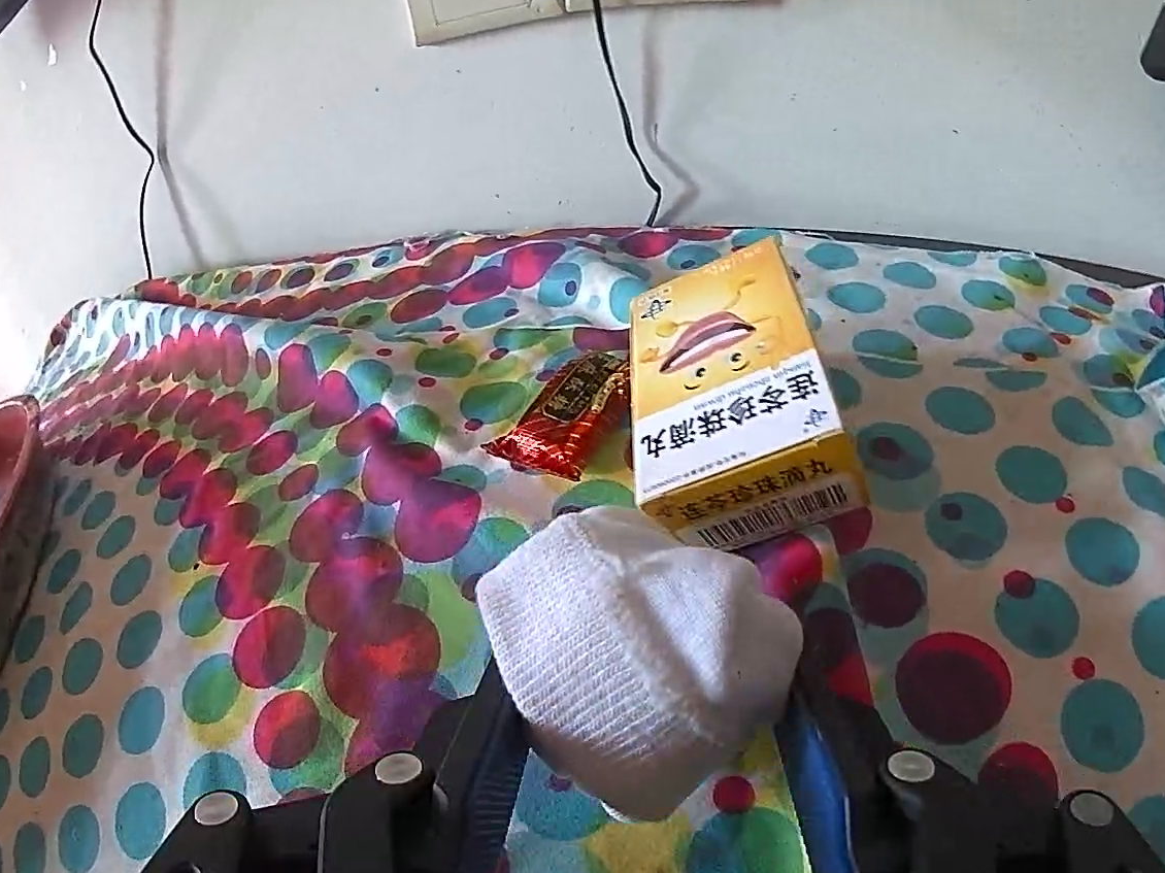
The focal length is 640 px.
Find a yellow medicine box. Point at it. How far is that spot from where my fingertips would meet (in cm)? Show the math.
Where the fingertips would meet: pixel (659, 659), depth ≈ 12.9 cm
Yellow medicine box: pixel (744, 451), depth ≈ 13.8 cm
Ahead = object depth - fingertip depth = 13.8 - 12.9 = 0.9 cm
Right of the fingertips ≈ 1.9 cm
Down from the fingertips ≈ -4.4 cm
Straight-line distance = √(ahead² + right² + down²) = √(0.9² + 1.9² + (-4.4)²) = 4.9 cm
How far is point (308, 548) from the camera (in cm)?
18.3
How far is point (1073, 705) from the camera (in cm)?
12.0
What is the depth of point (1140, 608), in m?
0.132
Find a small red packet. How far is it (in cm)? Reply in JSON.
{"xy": [578, 405], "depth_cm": 18.6}
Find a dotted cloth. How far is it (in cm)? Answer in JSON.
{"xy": [1059, 605], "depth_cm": 13.8}
